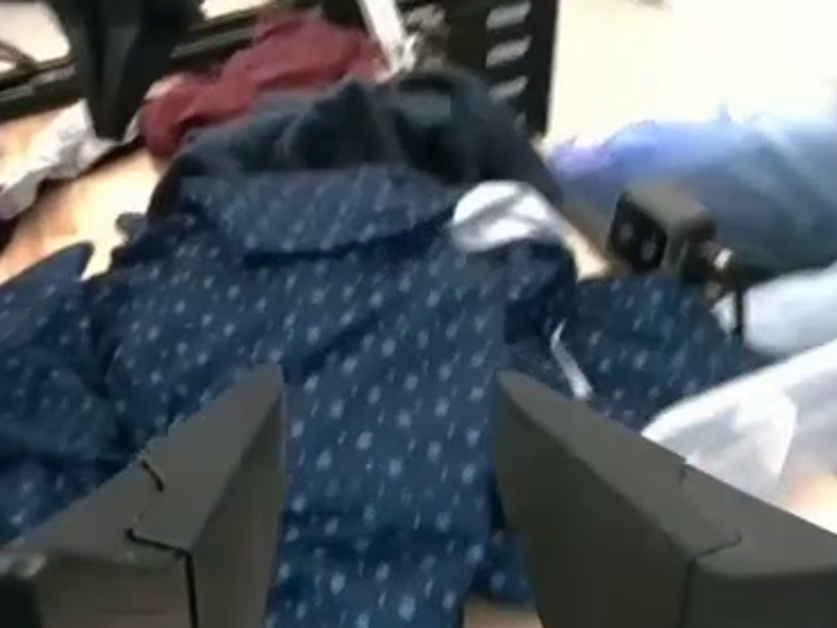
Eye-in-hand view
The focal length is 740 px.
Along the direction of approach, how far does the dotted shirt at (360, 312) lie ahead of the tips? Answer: 6.7 in
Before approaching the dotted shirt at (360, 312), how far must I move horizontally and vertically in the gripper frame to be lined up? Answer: 0.2 in to the right / 2.3 in down
